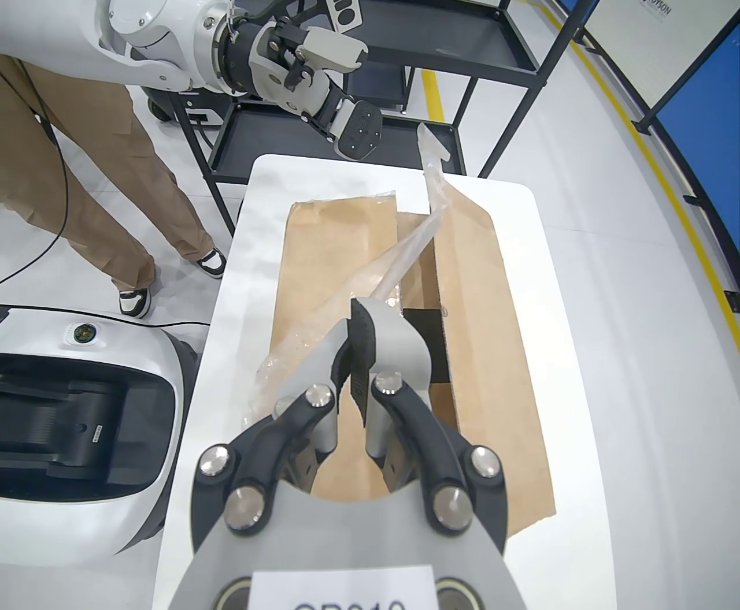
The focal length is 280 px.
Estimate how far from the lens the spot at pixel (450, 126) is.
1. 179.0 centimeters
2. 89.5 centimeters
2
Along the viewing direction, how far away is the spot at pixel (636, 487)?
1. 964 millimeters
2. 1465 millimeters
1
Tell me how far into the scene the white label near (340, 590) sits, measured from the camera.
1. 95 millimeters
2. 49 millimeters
2
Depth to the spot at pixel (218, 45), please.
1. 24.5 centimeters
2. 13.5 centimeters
1
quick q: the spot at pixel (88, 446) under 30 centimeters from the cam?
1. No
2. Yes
1
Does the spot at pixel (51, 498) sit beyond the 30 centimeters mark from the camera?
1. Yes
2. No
1
